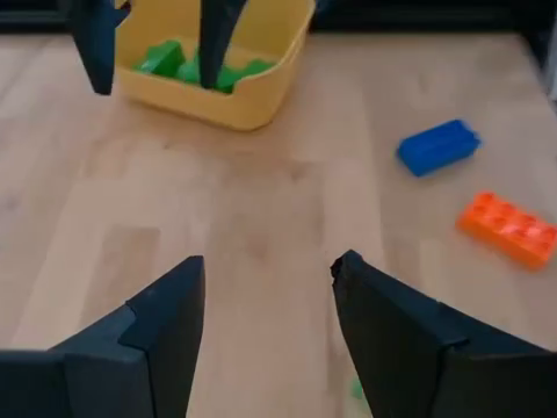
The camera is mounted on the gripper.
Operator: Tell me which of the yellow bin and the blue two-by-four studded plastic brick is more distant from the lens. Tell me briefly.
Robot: The yellow bin lies farther out.
